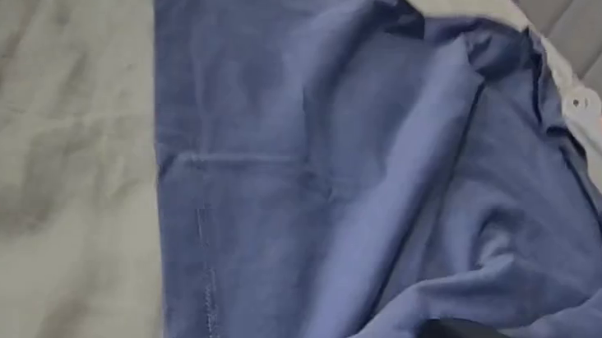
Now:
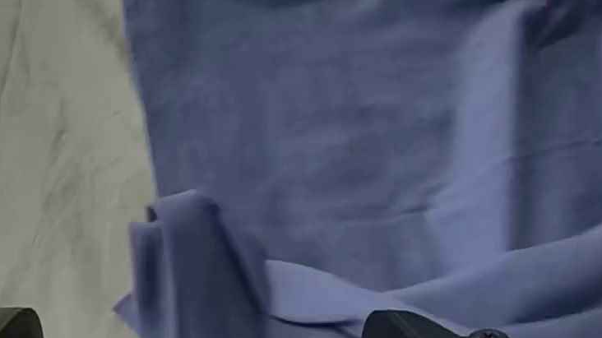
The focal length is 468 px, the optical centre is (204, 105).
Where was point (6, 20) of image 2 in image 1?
out of view
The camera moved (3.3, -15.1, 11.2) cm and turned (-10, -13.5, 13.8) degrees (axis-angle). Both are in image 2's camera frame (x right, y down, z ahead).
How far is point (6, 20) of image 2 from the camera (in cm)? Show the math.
Match in image 1: out of view, so can't triangulate
Depth by eye ≈ 20.2 cm
